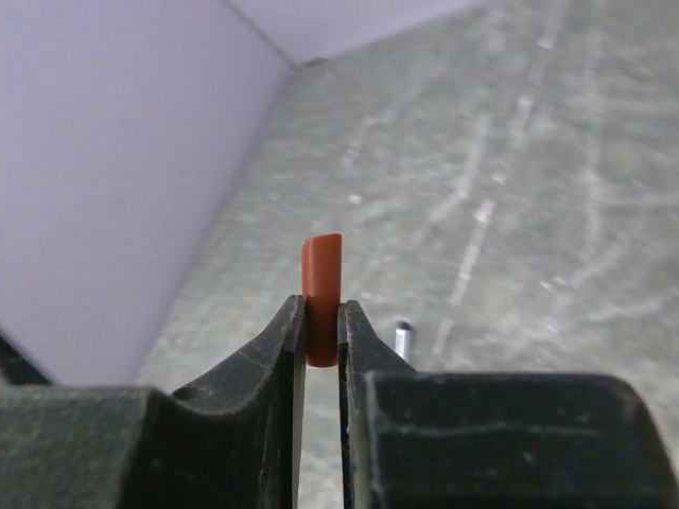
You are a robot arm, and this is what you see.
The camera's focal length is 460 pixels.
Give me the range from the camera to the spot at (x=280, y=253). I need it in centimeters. 60.2 cm
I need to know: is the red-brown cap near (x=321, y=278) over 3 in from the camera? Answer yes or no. Yes
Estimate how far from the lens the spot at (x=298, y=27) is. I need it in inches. 30.5 in
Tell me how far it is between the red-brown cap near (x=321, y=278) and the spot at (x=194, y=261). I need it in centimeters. 67.9 cm
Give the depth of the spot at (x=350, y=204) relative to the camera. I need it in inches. 21.6 in
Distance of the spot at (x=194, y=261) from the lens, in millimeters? 778 mm
